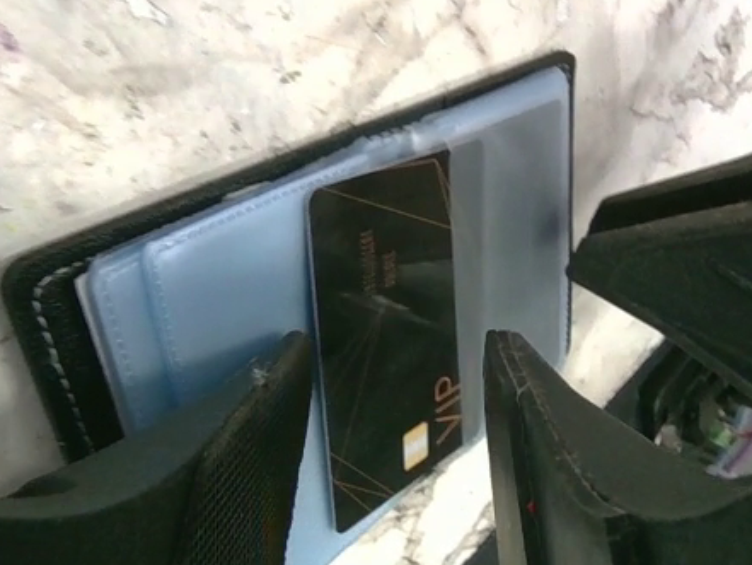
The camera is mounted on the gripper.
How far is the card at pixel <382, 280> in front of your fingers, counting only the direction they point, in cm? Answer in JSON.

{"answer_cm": 2}

